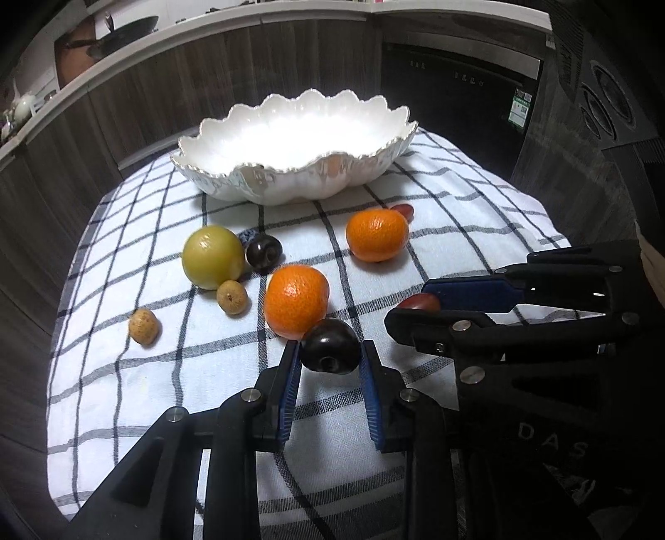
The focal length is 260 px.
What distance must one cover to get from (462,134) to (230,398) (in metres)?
0.730

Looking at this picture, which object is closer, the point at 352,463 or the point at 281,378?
the point at 281,378

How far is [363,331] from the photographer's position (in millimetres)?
159

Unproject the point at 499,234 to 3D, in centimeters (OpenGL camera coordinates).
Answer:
(16.4, 4.6, -20.4)

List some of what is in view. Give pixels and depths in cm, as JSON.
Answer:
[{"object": "dark plum", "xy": [331, 347], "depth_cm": 10.7}]

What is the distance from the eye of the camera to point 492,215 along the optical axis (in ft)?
0.707

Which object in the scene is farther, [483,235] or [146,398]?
[483,235]

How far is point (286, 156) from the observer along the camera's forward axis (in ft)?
0.990

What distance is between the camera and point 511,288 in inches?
3.74

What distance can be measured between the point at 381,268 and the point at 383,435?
139mm

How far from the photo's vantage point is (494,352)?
0.198 feet

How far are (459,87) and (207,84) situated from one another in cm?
71.9

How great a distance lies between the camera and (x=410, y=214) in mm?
218

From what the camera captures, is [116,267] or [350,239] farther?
[116,267]

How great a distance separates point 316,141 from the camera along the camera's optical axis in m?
0.327

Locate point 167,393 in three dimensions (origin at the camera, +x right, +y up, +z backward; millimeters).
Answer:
(-107, -73, -132)

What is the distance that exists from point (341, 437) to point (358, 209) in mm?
193

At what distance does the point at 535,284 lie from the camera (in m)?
0.094
